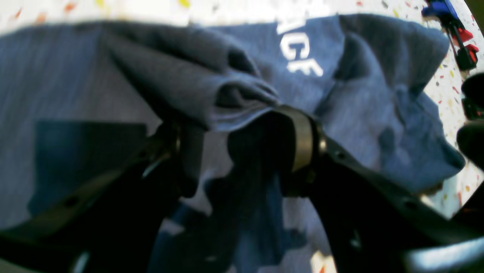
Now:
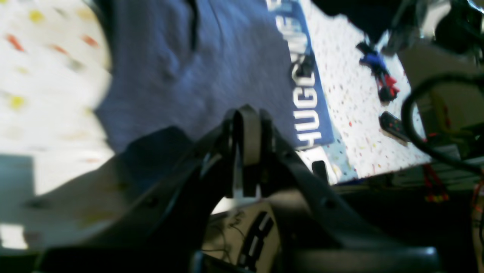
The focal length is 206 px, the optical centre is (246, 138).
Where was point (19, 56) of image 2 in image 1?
out of view
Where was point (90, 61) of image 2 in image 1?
out of view
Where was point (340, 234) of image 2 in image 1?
on the gripper
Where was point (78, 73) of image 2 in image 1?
out of view
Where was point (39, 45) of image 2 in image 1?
out of view
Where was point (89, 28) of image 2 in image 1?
out of view
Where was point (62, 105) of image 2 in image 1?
out of view
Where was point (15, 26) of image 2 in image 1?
out of view
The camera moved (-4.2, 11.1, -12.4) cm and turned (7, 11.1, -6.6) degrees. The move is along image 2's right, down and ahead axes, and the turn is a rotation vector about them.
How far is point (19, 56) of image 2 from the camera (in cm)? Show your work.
In image 1: out of view, so can't triangulate
Estimated depth ≈ 13.4 cm
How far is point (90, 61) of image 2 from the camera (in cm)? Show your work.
In image 1: out of view, so can't triangulate
Estimated depth ≈ 15.9 cm
